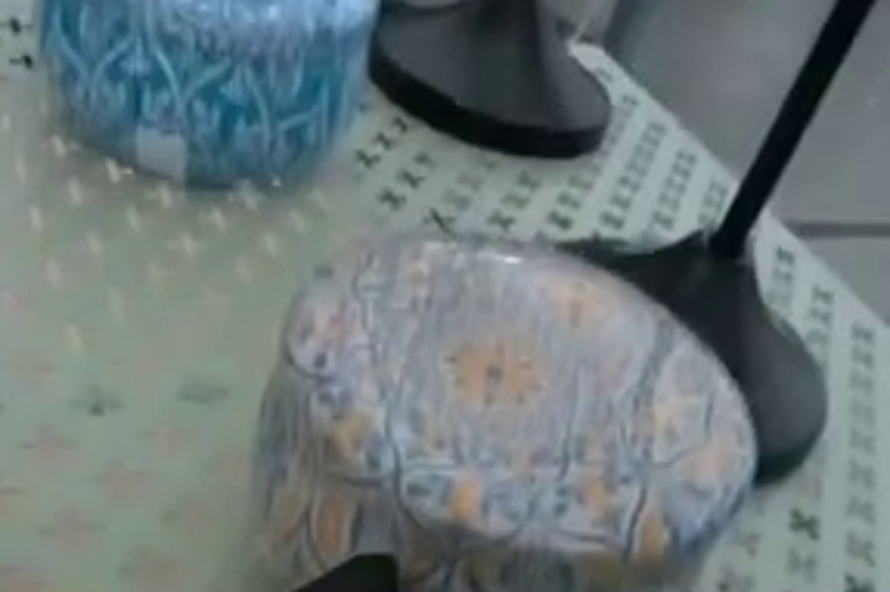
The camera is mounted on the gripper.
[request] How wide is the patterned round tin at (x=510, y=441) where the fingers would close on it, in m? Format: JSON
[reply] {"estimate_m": 0.056}
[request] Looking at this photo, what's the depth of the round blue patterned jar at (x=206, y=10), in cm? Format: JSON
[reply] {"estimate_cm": 17.1}
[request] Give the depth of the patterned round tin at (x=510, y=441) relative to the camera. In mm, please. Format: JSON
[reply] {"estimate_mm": 117}
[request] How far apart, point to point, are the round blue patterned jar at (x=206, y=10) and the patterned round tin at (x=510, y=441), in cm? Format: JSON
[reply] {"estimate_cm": 10.6}
